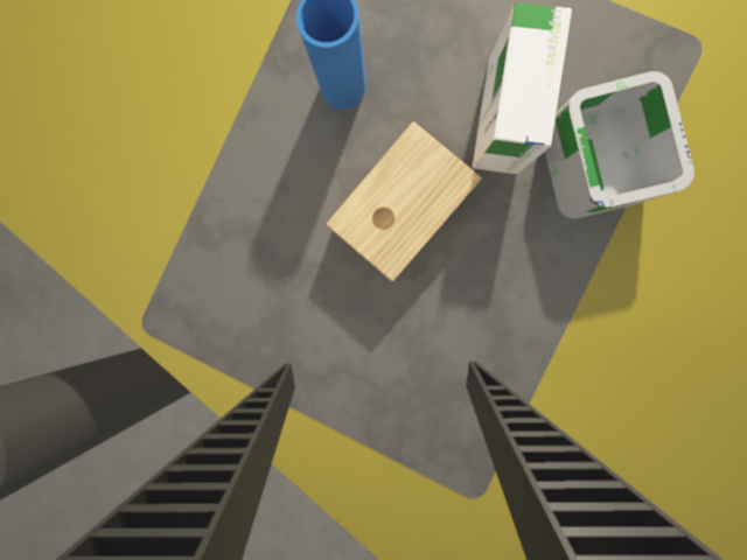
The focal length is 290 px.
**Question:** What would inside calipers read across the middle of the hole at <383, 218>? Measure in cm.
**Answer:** roughly 1.6 cm

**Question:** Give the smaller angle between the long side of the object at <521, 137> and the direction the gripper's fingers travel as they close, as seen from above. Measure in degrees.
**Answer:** roughly 80°

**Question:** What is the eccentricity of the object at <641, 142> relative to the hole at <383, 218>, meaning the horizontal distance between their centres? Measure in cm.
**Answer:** roughly 16.1 cm

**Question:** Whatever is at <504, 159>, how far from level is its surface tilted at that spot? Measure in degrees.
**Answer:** roughly 90°

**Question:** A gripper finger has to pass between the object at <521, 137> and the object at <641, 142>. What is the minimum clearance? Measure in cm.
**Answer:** roughly 1.3 cm

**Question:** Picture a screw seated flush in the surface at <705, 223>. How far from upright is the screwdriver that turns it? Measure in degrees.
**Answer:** roughly 0°

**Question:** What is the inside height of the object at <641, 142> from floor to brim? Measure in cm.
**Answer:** roughly 2.7 cm

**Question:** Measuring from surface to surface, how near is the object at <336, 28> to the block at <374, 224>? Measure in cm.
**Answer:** roughly 4.8 cm

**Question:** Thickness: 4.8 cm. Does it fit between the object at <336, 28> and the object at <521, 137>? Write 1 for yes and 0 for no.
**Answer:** 1

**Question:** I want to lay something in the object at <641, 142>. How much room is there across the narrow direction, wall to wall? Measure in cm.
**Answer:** roughly 5.1 cm

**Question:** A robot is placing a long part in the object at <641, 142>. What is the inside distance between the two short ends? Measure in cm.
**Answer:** roughly 6.3 cm

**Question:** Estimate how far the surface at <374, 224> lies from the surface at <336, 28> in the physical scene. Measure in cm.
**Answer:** roughly 12.8 cm

